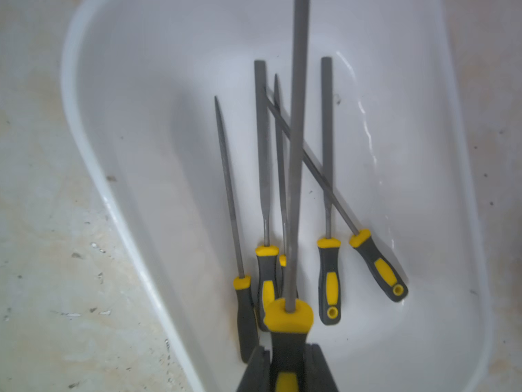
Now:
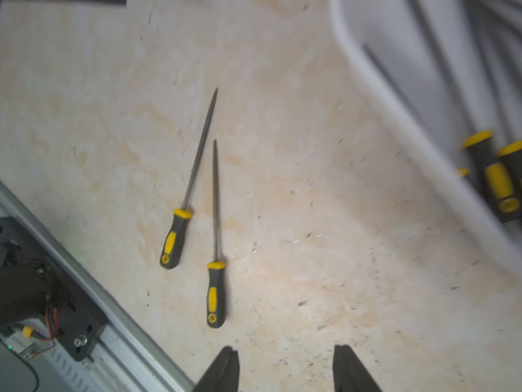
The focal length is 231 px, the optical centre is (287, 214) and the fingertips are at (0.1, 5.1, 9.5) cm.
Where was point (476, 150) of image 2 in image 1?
[261, 262]
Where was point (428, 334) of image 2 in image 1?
out of view
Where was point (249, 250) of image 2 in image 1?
out of view
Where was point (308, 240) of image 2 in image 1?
[91, 316]
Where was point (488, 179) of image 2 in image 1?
[262, 292]
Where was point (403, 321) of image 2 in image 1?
out of view
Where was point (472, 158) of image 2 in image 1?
[258, 267]
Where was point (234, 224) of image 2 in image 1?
out of view
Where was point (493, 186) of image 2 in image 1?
[264, 300]
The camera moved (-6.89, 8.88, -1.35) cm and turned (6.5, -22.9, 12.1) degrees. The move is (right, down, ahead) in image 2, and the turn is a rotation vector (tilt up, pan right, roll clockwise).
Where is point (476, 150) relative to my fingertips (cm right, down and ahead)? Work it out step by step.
Match in image 1: (261, 262)
Lens distortion: small
Without the rotation = (261, 262) rotated by (-6.5, 22.9, -12.1) degrees = (370, 288)
Parallax in y = 288 - 150 = 138 px
Pixels from centre = 288 - 214 = 74 px
Depth = (focal length × move down - pixels from centre × move ahead) / parallax = (231 × 8.88 - 74 × (-1.35)) / 138 = (2051.28 - (-99.9)) / 138 = 2151.18 / 138 = 15.6 cm
Right of the camera ≈ 12.8 cm
Down from the camera ≈ -4.0 cm
Offset = (right, down, depth) - fingertips = (12.8, -4.0, 15.6) - (0.1, 5.1, 9.5) = (12.7, -9.1, 6.1) cm
Between the fingers? no
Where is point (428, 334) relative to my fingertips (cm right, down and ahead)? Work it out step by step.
Match in image 1: out of view, so can't triangulate
Depth ≈ 19.0 cm
Right of the camera ≈ 11.6 cm
Down from the camera ≈ 9.2 cm
Offset = (right, down, depth) - fingertips = (11.6, 9.2, 19.0) - (0.1, 5.1, 9.5) = (11.5, 4.1, 9.5) cm
Between the fingers? no
